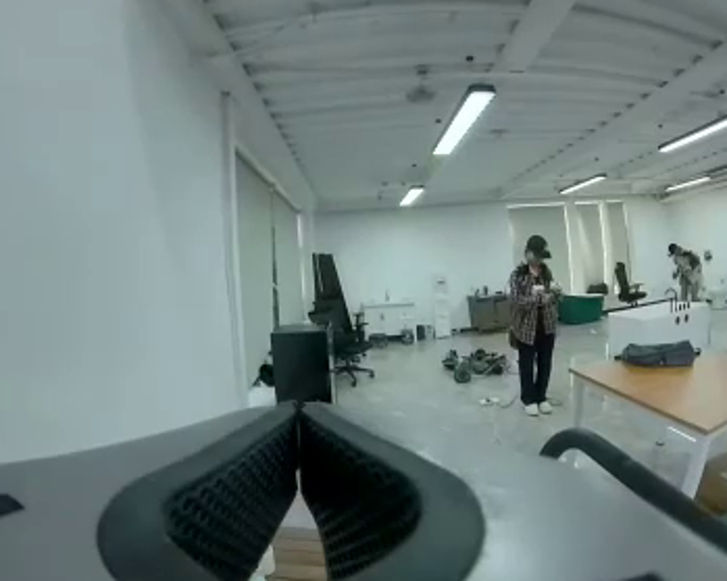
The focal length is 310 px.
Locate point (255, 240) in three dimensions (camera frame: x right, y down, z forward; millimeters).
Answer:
(-1037, -474, 2870)

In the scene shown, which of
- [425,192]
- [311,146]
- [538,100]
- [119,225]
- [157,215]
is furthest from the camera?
[425,192]

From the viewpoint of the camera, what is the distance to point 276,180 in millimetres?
3280

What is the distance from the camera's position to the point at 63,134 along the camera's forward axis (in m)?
0.530

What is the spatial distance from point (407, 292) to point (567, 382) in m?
2.556

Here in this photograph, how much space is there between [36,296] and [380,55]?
223.1 centimetres

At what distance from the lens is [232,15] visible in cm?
121.5

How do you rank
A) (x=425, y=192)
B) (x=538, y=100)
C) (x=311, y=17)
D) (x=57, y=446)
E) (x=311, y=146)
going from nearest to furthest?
(x=57, y=446) → (x=311, y=17) → (x=538, y=100) → (x=311, y=146) → (x=425, y=192)

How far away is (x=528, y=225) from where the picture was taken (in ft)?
16.492

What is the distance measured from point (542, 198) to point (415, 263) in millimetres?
2395

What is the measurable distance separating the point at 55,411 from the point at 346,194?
433.9cm

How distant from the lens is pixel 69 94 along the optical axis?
52.4 cm

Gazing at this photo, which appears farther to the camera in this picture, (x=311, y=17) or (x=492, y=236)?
(x=492, y=236)

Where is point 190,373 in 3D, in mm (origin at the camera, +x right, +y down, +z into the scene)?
(-745, 387, 1242)

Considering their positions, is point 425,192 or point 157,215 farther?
point 425,192

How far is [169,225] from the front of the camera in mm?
1102

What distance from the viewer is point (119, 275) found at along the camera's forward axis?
0.804 meters

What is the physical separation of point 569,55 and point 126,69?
2.758m

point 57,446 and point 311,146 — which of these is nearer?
point 57,446

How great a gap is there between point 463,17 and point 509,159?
9.369ft

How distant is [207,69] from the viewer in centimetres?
138.4

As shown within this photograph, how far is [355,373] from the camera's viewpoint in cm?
420.8

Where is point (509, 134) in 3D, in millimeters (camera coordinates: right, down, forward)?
(1679, -1676, 3187)
